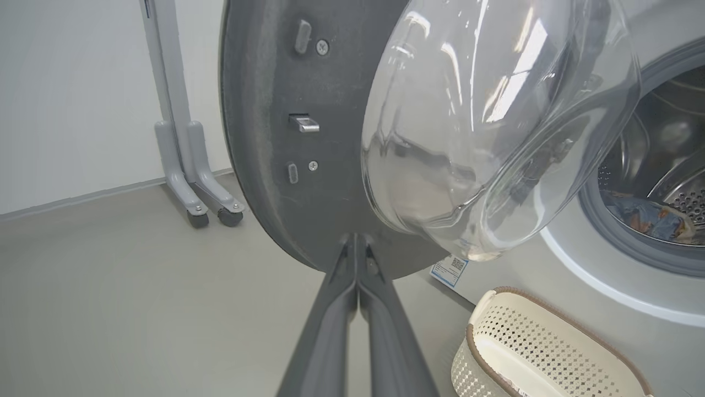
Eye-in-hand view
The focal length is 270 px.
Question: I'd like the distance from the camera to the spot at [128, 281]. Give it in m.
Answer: 0.554m.

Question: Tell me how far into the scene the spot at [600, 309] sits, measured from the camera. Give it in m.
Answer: 0.423m.

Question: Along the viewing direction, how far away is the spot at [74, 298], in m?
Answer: 0.501m.

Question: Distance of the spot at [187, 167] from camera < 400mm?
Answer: No.

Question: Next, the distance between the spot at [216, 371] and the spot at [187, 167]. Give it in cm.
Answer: 59.1cm.

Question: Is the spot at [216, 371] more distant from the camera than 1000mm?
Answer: No.

